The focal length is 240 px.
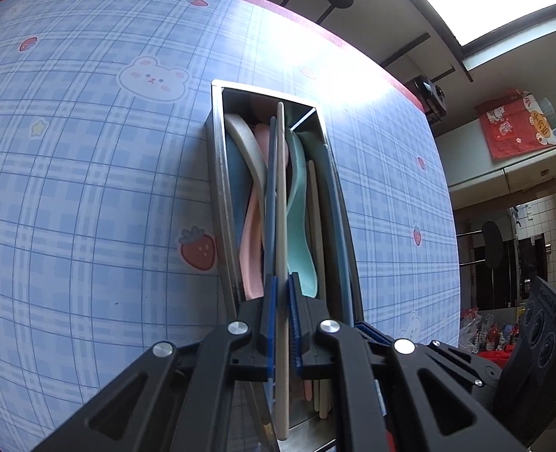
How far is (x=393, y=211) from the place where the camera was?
0.259 metres

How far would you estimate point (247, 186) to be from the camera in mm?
143

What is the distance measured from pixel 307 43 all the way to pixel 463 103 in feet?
5.704

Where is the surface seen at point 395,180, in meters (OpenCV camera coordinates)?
(0.151, -0.058, 0.279)

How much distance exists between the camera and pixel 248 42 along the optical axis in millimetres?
203

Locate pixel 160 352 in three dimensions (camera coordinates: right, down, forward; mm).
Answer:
(-37, 40, 62)

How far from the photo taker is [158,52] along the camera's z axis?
0.147m

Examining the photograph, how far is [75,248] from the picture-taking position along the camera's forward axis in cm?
10.0

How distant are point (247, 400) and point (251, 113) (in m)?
0.193

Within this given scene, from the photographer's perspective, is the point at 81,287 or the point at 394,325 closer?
the point at 81,287

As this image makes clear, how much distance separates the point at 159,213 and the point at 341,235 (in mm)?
114

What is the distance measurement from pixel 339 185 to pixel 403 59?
4.585 ft

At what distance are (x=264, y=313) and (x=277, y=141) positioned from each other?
0.320ft

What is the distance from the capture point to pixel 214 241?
14.6 centimetres

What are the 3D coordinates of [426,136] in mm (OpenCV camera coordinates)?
(312, -186, 406)

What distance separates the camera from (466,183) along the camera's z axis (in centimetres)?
124.6

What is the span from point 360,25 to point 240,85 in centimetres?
119.8

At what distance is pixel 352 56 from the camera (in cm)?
32.3

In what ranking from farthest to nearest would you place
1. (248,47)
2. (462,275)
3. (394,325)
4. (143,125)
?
(462,275), (394,325), (248,47), (143,125)

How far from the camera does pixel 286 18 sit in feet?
0.843

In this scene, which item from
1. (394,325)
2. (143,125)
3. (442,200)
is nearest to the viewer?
(143,125)

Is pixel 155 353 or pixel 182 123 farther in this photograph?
pixel 182 123

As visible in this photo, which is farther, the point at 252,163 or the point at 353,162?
the point at 353,162
